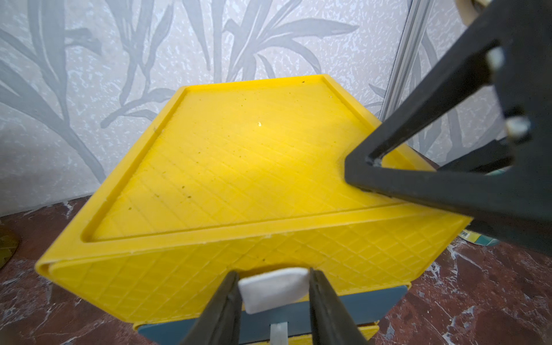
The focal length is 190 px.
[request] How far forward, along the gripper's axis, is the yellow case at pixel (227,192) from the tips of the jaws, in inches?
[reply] 1.1
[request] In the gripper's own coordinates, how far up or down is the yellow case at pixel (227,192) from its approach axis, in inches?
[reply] 1.2 up
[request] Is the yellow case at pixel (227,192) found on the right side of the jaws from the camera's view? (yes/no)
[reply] no
